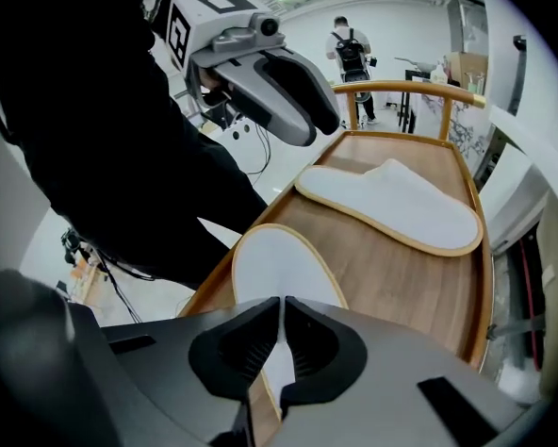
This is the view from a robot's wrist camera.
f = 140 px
Q: what is distance of pixel (252, 124) to the camera
I need it in inches. No need to be exact.
A: roughly 64 inches
Q: Which is more close to camera, pixel (210, 289) or pixel (368, 168)?
A: pixel (210, 289)
Q: So is pixel (219, 306) further from the camera than 10 inches, would you say? Reply YES or NO.
A: NO
